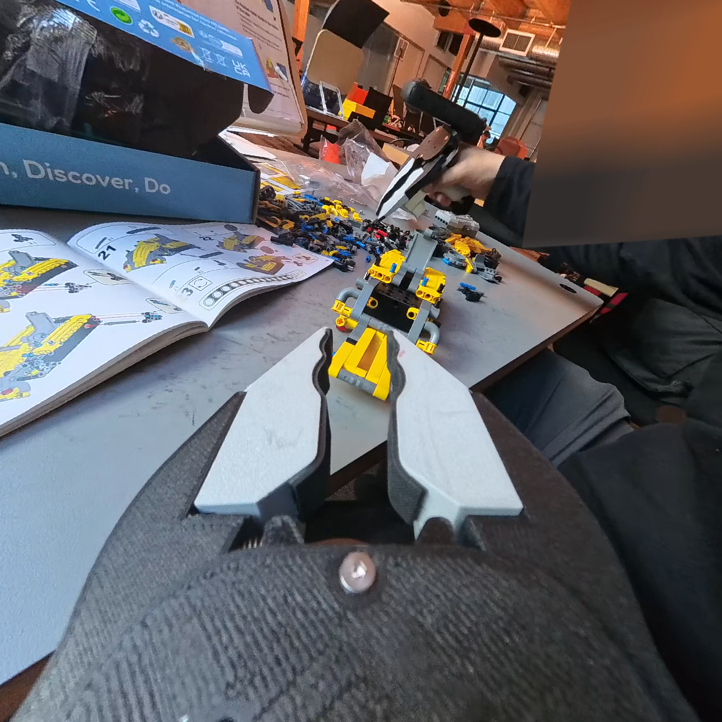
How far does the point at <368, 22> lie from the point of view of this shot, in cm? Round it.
I'd say 160 centimetres.
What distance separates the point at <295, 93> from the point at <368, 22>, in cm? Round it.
Roughly 160 centimetres.
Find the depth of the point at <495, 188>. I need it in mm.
I'd say 470 millimetres.
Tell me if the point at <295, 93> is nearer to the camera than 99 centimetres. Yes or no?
Yes
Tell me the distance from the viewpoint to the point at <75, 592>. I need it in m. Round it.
Around 0.09 metres.
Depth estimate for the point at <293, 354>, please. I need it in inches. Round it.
Depth: 4 inches.
